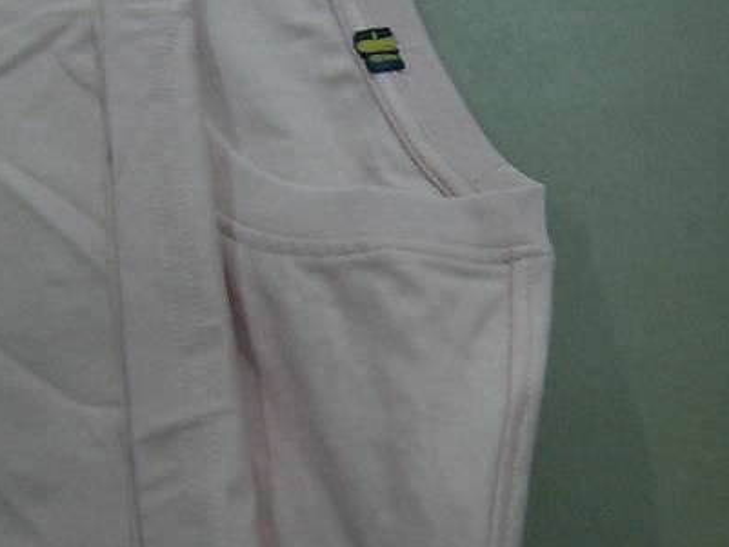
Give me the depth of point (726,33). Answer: 0.252 m.
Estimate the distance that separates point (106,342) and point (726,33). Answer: 0.201 m.
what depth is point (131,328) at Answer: 0.216 m.
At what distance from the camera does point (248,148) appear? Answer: 0.239 m.
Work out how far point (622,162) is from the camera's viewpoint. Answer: 0.235 m.
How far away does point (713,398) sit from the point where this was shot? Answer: 0.208 m.
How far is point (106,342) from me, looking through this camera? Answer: 0.217 m.
